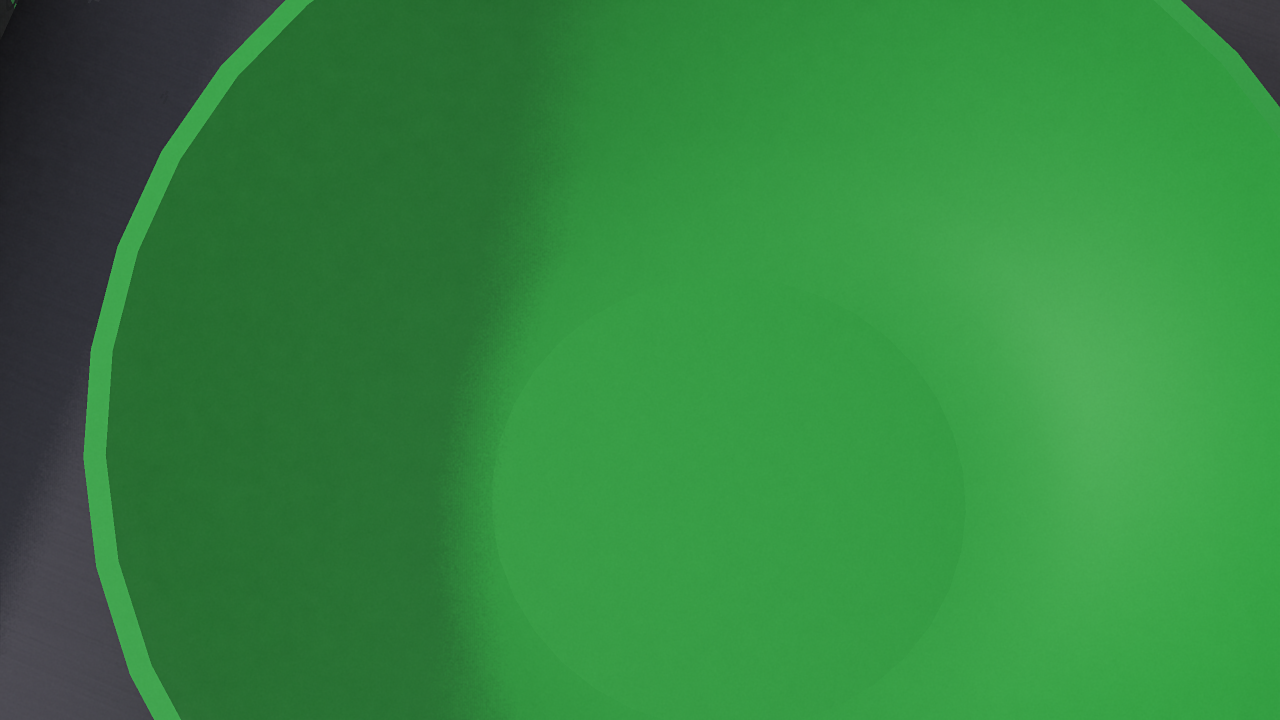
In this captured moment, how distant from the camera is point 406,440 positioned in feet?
1.211

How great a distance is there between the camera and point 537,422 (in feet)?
1.224

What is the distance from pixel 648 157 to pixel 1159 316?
0.084m

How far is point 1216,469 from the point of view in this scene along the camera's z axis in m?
0.351

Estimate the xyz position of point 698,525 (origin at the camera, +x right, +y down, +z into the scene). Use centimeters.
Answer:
(0.9, 2.5, 36.7)

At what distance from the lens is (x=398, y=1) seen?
35.9 cm

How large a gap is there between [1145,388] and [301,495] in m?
0.128

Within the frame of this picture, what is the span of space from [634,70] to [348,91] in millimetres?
47

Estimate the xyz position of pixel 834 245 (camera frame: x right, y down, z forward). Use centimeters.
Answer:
(3.1, -1.8, 38.3)

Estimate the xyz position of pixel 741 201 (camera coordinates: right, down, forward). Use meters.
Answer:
(0.016, -0.026, 0.385)

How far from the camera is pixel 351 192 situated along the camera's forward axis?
1.200 feet

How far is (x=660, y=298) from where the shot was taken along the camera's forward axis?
0.381 metres

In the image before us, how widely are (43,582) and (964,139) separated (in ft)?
0.520

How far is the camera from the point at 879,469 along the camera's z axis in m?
0.370

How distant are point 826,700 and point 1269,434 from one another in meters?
0.076

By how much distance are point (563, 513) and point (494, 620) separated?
0.065 ft

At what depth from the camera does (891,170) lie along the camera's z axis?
1.249ft

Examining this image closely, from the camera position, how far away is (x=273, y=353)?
35.8 cm
